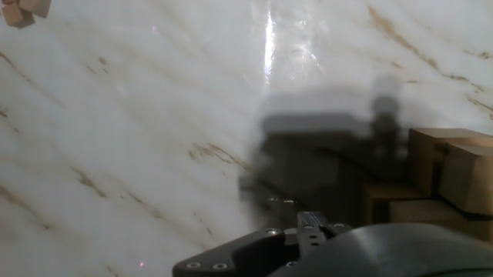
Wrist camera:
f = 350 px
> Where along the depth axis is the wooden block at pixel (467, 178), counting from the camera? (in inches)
About 11.3 inches
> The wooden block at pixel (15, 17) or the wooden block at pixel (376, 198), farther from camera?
The wooden block at pixel (15, 17)
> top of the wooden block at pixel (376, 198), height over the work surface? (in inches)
About 2.5 inches
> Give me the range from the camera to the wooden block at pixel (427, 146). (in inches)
About 13.3 inches
